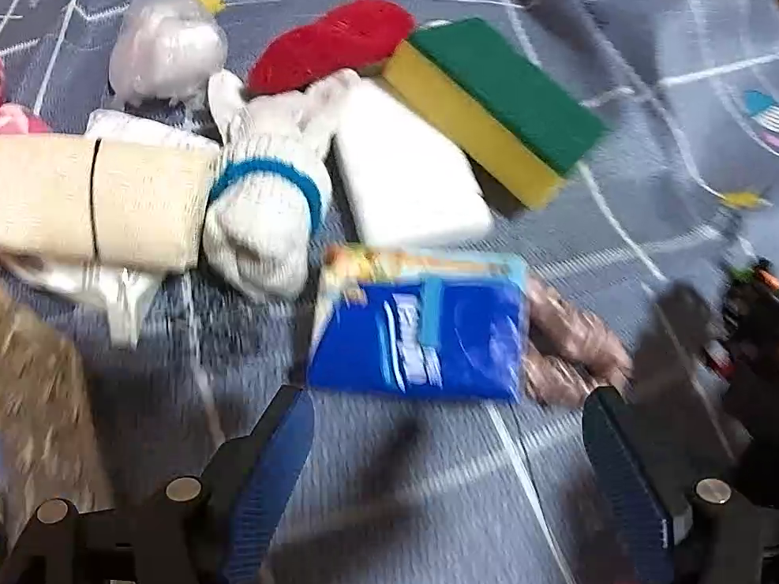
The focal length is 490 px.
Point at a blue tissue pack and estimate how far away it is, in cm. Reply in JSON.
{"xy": [407, 323], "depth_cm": 16.3}
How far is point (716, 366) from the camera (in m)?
0.18
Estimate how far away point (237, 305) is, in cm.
18.2
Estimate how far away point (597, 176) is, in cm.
26.0
